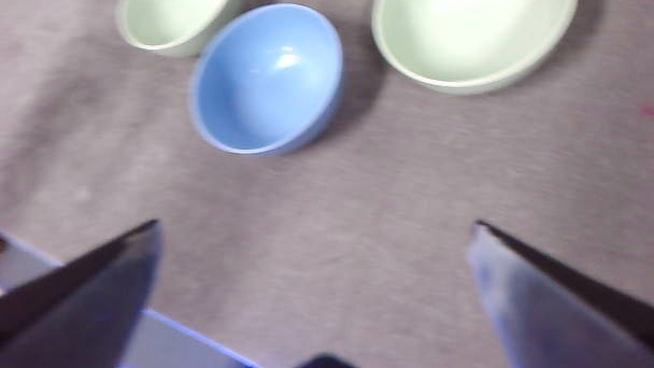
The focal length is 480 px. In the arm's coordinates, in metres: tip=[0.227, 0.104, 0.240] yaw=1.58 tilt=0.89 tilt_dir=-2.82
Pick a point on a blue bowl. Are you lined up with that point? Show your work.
Blue bowl: at (268, 78)
Going straight down, the gripper lands at: (436, 322)
Error right in the picture ≈ -0.136 m
Error up in the picture ≈ 0.221 m
Picture right, in the arm's axes = (cos(yaw), sin(yaw)) = (cos(1.58), sin(1.58)) = (-0.009, 1.000)
Picture up, in the arm's axes = (-sin(yaw), cos(yaw)) = (-1.000, -0.009)
Move = error right * picture right + error up * picture up = -0.136 * (-0.009, 1.000) + 0.221 * (-1.000, -0.009) = (-0.220, -0.138) m
Goal = tip + move = (0.227, 0.104) + (-0.220, -0.138) = (0.007, -0.034) m
Length of the move = sqrt((-0.220)^2 + (-0.138)^2) = 0.260 m
Lined up (within 0.02 m)? 0.260 >= 0.02, so no
